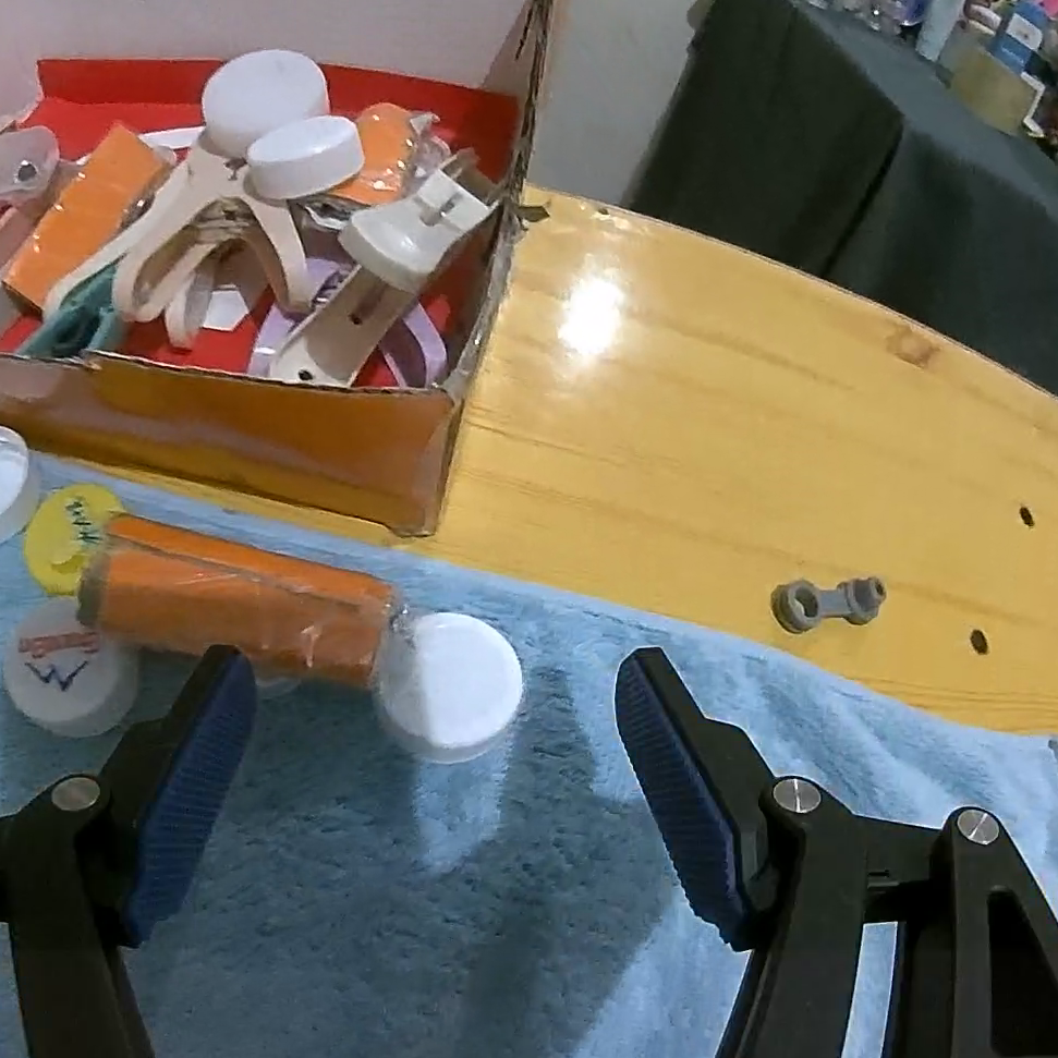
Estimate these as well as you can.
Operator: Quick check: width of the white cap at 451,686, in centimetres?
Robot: The real width of the white cap at 451,686 is roughly 3 cm.
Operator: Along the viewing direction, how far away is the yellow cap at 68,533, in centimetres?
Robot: The yellow cap at 68,533 has a depth from the camera of 14 cm.
